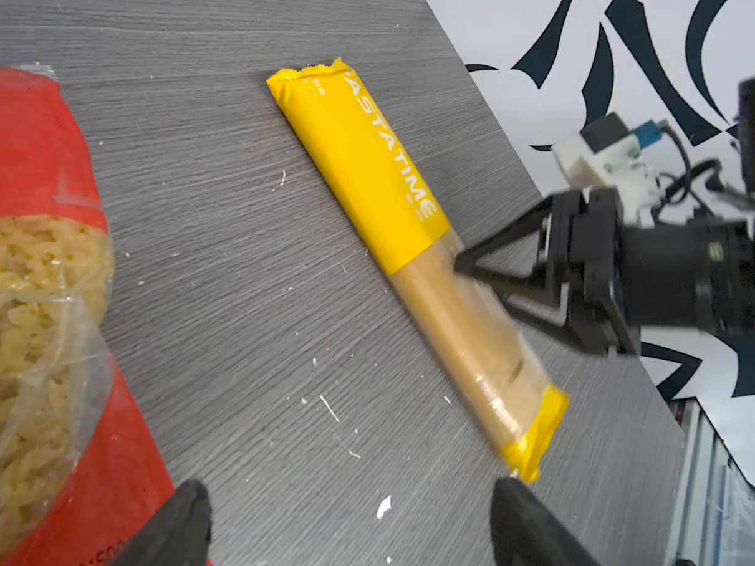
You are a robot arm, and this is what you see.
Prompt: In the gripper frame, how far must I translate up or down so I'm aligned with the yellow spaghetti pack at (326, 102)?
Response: Looking through the wrist camera, the vertical separation between the gripper's forward line and the yellow spaghetti pack at (326, 102) is 5.5 centimeters up.

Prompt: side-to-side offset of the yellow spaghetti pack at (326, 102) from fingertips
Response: Seen from the wrist camera, the yellow spaghetti pack at (326, 102) is offset from the fingertips by 1.1 centimeters to the left.

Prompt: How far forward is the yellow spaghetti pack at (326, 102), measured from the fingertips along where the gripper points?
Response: The forward distance from the fingertips along the gripper's axis to the yellow spaghetti pack at (326, 102) is 23.2 centimeters.

